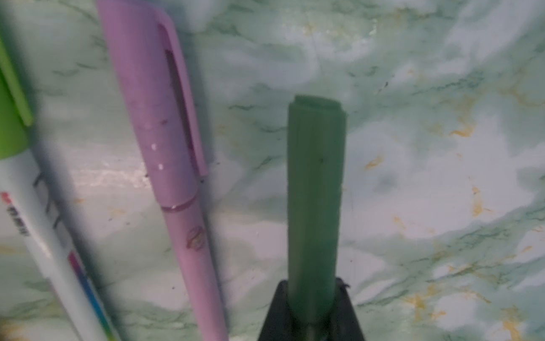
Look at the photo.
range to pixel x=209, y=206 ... 11.0 cm.
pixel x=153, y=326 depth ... 13.8 cm.
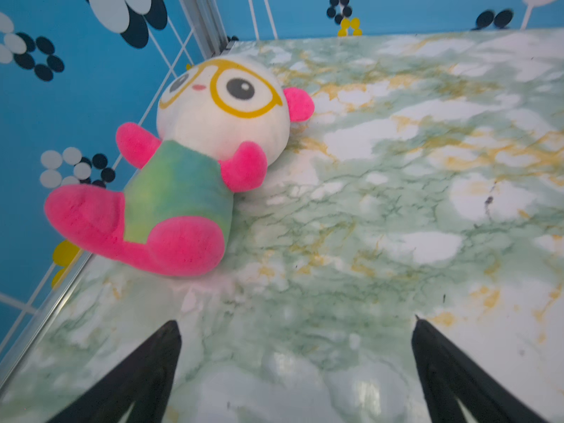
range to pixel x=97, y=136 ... 28.2 cm.
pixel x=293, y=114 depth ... 21.6 cm.
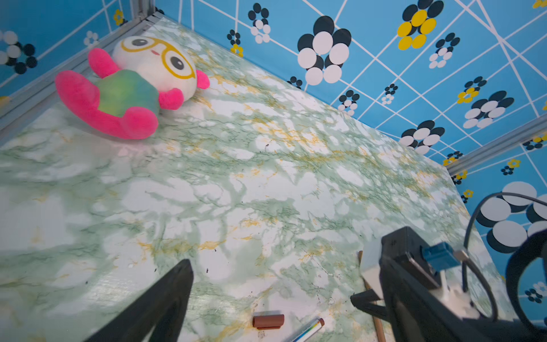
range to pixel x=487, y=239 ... 65.7 cm.
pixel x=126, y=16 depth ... 46.3 cm.
